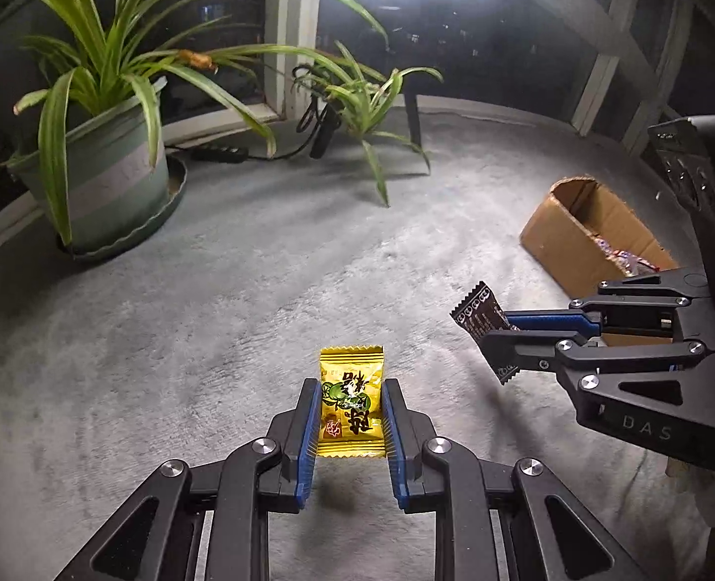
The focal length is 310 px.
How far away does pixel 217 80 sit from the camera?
0.985 ft

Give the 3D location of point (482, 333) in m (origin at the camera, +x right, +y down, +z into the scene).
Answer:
(0.068, 0.022, 0.155)

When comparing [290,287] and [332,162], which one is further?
[332,162]

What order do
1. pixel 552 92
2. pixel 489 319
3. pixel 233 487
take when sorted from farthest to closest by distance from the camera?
pixel 552 92
pixel 489 319
pixel 233 487

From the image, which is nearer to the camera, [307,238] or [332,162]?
[307,238]

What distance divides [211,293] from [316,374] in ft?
0.295

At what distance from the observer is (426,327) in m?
0.190

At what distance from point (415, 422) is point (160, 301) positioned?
179mm

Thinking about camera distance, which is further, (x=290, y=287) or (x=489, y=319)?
(x=290, y=287)

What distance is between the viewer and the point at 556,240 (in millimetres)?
218

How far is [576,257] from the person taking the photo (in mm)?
205

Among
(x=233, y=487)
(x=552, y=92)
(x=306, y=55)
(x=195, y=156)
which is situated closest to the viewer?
(x=233, y=487)

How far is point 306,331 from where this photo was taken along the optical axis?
0.586 feet

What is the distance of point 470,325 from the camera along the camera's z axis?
0.160m

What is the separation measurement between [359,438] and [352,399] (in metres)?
0.016

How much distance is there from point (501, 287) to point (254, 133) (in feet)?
1.072

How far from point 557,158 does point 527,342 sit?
531 mm

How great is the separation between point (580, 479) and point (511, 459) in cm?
6.3

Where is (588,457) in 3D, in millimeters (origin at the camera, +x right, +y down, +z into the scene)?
(161, 111, 141)

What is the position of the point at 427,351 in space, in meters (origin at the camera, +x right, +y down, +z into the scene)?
(0.042, 0.037, 0.180)

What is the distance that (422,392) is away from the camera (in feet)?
0.535

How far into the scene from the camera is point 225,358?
16.0cm

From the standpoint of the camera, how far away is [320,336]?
0.178 m
